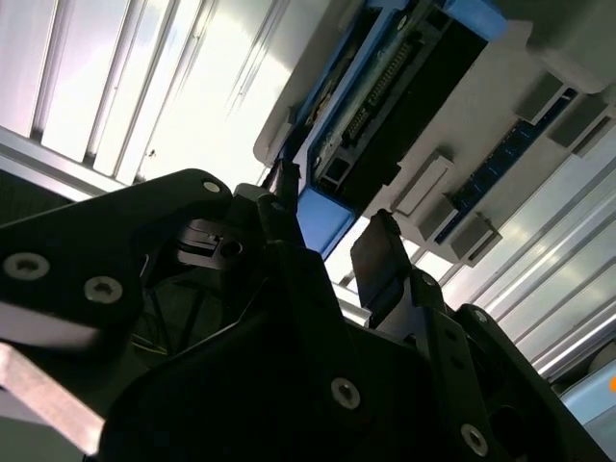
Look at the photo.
### How far is the bracket at (322, 219) from me, looking through this camera?
A) 14.0 centimeters B) 24.8 centimeters
A) 14.0 centimeters

### i need the depth for point (45, 244)
A) 6.6 centimeters B) 10.0 centimeters C) 15.3 centimeters D) 23.3 centimeters
A) 6.6 centimeters

### Tell me the distance from the viewpoint to point (370, 164).
A) 13.4 centimeters B) 22.3 centimeters C) 37.1 centimeters
A) 13.4 centimeters

